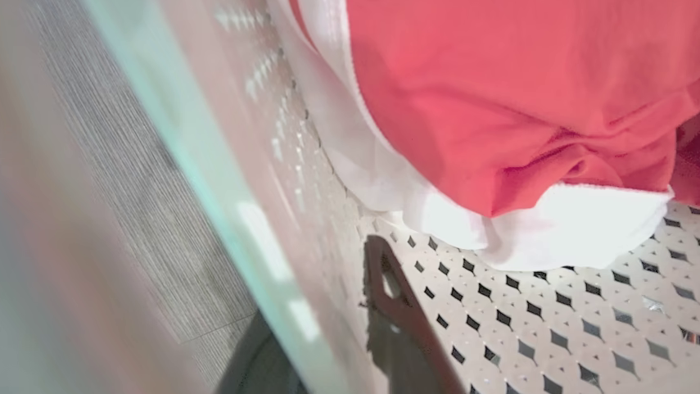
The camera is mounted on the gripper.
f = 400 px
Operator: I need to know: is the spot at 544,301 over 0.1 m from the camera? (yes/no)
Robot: yes
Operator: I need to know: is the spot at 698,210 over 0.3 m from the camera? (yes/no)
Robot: no
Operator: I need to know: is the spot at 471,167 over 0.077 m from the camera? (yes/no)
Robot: yes
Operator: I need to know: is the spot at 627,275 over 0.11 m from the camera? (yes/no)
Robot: yes
